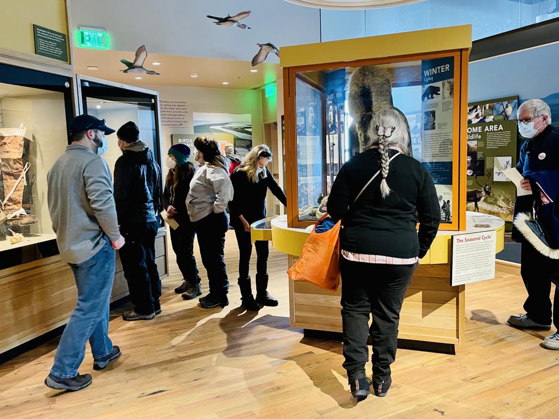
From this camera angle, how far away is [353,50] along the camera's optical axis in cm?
272

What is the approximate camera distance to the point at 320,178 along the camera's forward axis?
3020mm

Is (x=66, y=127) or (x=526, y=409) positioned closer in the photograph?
(x=526, y=409)

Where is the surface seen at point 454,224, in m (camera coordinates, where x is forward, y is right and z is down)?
(2.71, 1.08, 0.09)

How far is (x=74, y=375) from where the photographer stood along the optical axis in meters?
2.54

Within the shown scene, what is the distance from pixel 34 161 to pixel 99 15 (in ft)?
11.8

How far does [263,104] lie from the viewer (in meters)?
10.3

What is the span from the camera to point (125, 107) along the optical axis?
4357 mm

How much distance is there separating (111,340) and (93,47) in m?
4.46

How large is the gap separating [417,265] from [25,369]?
2.52m

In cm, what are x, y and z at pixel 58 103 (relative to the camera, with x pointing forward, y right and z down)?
(339, -170, -81)

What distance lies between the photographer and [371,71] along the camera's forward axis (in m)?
2.75

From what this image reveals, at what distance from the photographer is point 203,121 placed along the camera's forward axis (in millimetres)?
9786

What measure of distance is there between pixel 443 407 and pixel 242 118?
28.4 feet

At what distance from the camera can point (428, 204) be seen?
220cm

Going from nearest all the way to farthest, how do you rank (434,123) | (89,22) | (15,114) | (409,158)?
1. (409,158)
2. (434,123)
3. (15,114)
4. (89,22)

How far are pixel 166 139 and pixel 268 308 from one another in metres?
6.55

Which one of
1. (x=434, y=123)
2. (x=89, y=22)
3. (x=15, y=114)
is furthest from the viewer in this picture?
(x=89, y=22)

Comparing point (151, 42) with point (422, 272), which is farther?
point (151, 42)

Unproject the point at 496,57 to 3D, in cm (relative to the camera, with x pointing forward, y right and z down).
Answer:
(487, 240, -168)

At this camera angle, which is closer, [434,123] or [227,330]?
[434,123]

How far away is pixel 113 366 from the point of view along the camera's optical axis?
111 inches

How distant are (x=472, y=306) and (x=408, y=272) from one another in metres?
1.99
